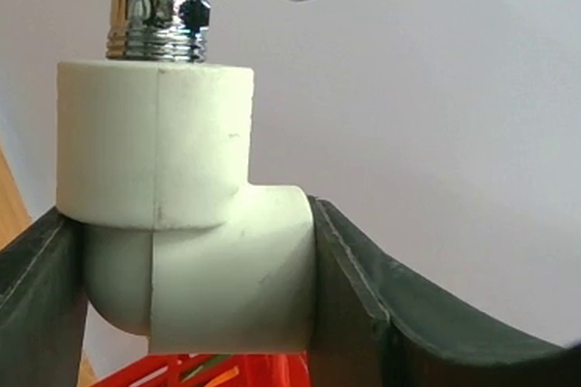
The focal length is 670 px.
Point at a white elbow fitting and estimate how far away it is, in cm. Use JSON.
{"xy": [200, 239], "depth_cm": 11.5}
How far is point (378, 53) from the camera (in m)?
0.688
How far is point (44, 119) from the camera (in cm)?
74.1
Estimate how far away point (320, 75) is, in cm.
69.7
